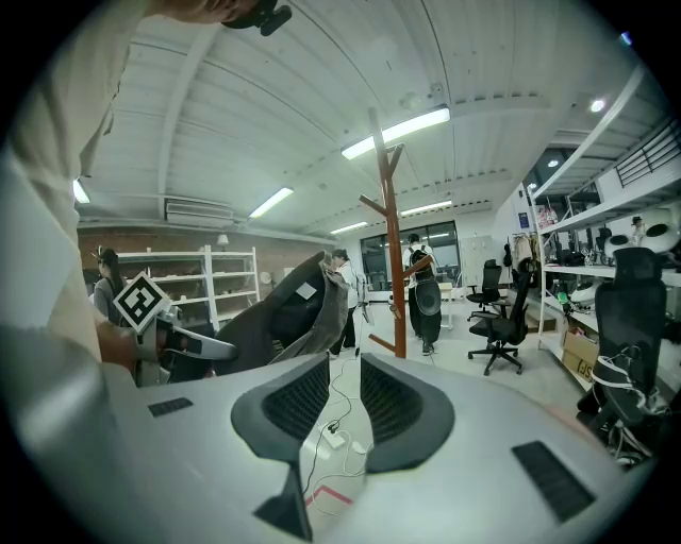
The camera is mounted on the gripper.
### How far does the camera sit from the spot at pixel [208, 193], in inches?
86.0 inches.

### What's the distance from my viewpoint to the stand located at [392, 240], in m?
0.411 metres.

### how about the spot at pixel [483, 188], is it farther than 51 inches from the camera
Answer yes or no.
Yes.

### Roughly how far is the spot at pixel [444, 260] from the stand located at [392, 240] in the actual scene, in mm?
5257 millimetres.

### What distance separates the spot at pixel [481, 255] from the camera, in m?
3.662 metres.

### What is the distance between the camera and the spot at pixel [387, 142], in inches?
70.8 inches.

